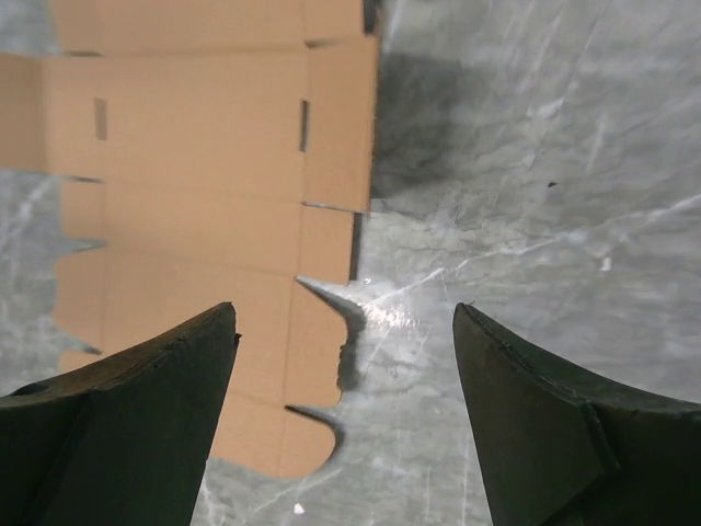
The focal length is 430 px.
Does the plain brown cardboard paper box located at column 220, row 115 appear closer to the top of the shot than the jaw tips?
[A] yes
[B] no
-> A
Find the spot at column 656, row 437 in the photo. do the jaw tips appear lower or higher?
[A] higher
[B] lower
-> A
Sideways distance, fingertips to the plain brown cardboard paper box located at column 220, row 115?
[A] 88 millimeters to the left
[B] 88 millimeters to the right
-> A
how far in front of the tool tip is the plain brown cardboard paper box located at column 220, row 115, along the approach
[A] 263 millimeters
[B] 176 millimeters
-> B
